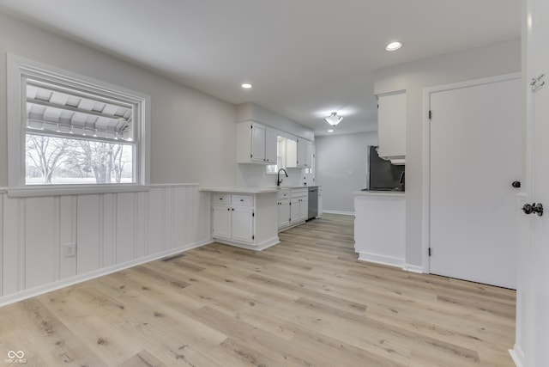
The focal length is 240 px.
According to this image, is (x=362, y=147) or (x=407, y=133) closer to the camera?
(x=407, y=133)

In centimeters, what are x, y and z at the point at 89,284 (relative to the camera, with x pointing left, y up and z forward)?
(187, -101, 239)

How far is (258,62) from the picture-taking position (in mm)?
2824

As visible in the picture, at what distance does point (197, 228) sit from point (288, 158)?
3.11m

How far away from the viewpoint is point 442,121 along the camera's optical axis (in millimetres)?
2578

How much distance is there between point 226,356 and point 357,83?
3.50m

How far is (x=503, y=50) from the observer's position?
7.68 feet

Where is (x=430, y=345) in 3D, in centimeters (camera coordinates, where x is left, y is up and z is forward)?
(-100, -103, 152)

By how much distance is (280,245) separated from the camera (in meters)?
3.85

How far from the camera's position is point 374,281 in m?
2.48

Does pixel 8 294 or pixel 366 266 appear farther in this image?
pixel 366 266

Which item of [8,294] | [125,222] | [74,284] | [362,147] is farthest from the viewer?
[362,147]

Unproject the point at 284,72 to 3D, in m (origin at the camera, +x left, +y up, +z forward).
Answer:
(-0.13, 1.45, 3.10)

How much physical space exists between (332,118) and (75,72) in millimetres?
3995

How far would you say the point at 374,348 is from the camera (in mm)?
1488

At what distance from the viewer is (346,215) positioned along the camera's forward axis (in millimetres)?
7004

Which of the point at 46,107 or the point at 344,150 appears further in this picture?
the point at 344,150

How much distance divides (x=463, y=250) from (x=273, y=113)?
3875mm

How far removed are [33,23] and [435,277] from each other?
4.64m

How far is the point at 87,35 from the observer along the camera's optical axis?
7.49 ft

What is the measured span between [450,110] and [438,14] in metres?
1.00

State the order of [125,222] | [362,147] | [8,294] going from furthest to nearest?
1. [362,147]
2. [125,222]
3. [8,294]

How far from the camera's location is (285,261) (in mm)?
3094
